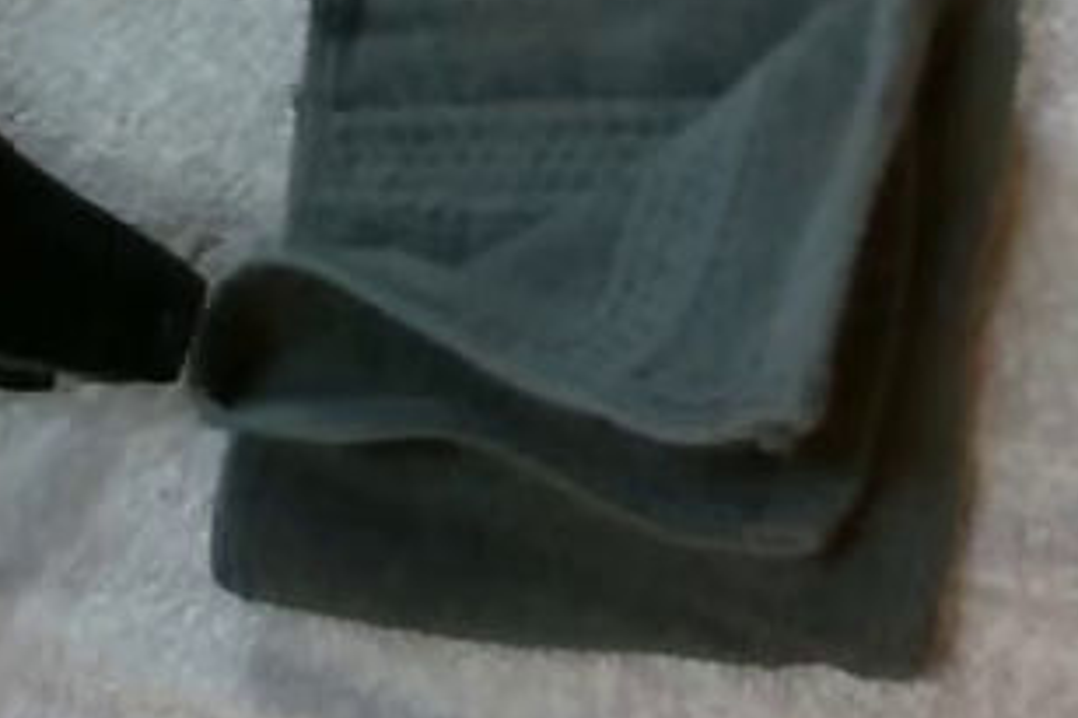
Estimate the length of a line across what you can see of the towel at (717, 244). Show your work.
Physical size ≈ 14.0 cm
Edges: (291, 188), (975, 279)
Apparent size = √((975 − 291)² + (279 − 188)²) = 690 px
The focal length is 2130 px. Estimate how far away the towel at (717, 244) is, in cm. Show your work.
Depth = focal length × physical size / apparent size = 2130 × 14.0 / 690 = 43.2 cm
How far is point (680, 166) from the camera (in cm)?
41.6
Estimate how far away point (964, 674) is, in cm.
38.0
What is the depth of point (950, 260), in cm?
39.5
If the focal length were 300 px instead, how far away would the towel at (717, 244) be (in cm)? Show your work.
Depth = focal length × physical size / apparent size = 300 × 14.0 / 690 = 6.1 cm
